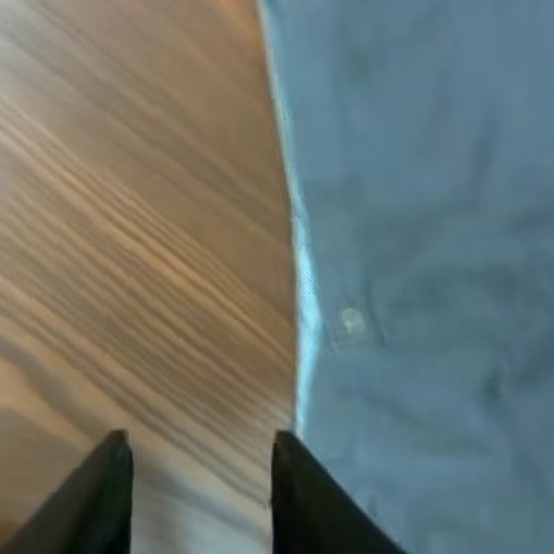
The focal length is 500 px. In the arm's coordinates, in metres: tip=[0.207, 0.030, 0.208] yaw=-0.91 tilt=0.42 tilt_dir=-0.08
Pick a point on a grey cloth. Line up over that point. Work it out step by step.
Grey cloth: pixel (490, 116)
Spot straight below the gripper: (96, 280)
Gap right in the picture ~ 0.270 m
Gap up in the picture ~ 0.112 m
Picture right, in the arm's axes = (cos(yaw), sin(yaw)) = (cos(-0.91), sin(-0.91)) = (0.614, -0.790)
Picture up, in the arm's axes = (-sin(yaw), cos(yaw)) = (0.790, 0.614)
Move = gap right * picture right + gap up * picture up = 0.270 * (0.614, -0.790) + 0.112 * (0.790, 0.614) = (0.254, -0.145) m
New position = tip + move = (0.207, 0.030) + (0.254, -0.145) = (0.461, -0.115) m
Length of the move = sqrt(0.254**2 + (-0.145)**2) = 0.292 m
Already lined up (within 0.02 m)? 0.292 >= 0.02, so no
